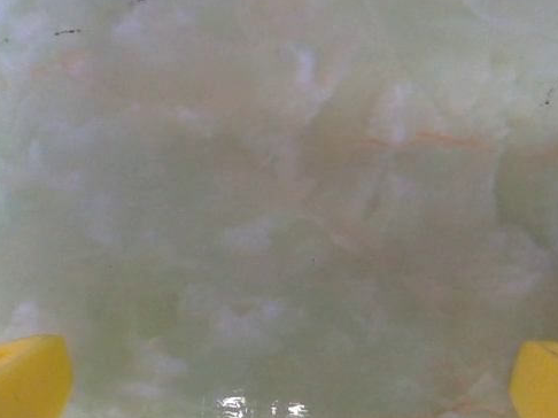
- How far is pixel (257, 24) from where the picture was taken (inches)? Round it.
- Approximately 3 in
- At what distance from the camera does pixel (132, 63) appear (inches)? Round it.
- Approximately 4 in
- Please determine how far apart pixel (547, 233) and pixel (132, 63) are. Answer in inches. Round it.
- Approximately 4 in
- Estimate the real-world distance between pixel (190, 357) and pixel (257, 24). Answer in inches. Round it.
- Approximately 3 in
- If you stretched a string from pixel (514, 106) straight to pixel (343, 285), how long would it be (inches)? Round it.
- Approximately 2 in
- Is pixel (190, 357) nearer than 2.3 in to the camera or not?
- No
